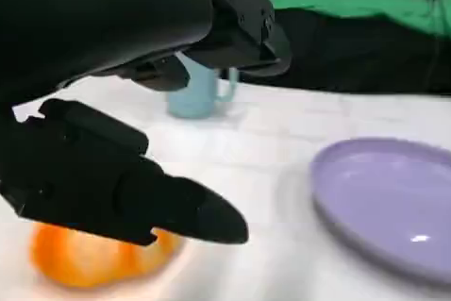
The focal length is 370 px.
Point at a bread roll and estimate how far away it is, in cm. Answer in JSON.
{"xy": [96, 255], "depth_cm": 27.1}
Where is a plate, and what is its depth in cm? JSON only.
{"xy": [422, 208], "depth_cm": 34.6}
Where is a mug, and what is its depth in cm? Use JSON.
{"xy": [200, 94], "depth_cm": 49.0}
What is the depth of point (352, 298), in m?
0.259
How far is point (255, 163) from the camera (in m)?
0.413
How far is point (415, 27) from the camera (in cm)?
75.5
